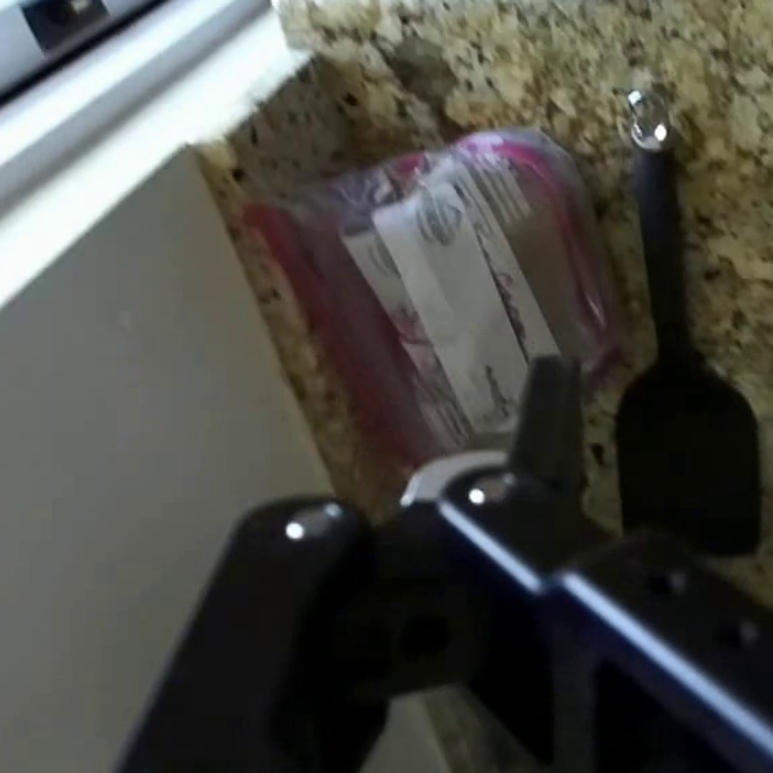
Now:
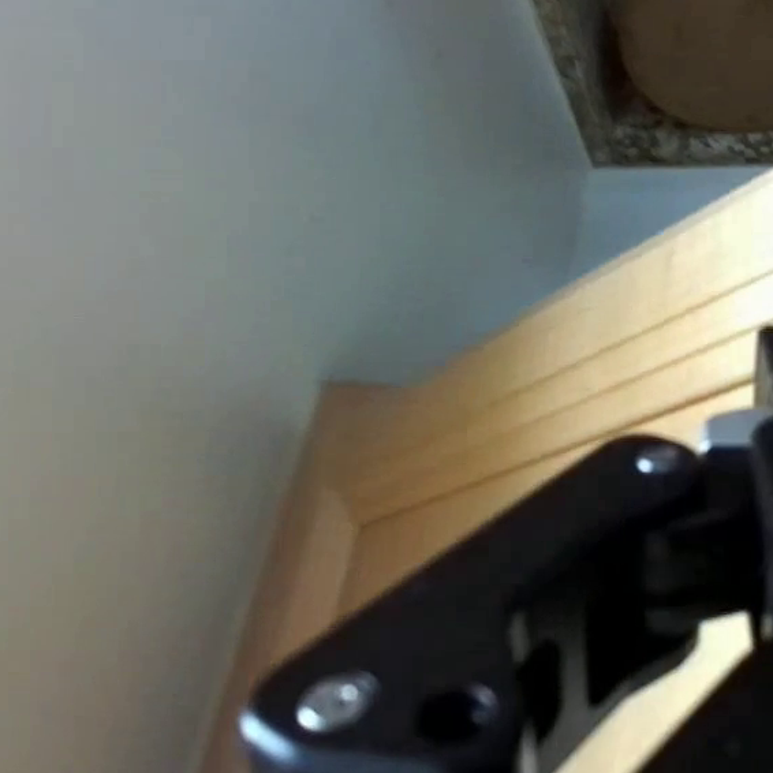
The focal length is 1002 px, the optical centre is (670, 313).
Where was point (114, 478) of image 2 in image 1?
out of view
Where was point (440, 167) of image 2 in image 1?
out of view
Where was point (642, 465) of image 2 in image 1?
on the gripper
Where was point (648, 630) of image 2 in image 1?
on the gripper
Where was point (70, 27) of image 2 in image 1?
out of view
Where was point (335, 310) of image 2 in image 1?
out of view
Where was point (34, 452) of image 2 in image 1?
out of view
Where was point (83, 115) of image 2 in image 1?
out of view
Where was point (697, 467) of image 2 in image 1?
on the gripper
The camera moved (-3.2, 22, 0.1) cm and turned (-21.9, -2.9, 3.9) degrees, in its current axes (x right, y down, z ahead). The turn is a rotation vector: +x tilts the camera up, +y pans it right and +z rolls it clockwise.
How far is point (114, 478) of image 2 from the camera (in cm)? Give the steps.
Same point in image 1: out of view, so can't triangulate
Depth ~ 35.7 cm
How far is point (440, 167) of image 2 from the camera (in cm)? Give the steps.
Same point in image 1: out of view, so can't triangulate
Depth ~ 61.8 cm
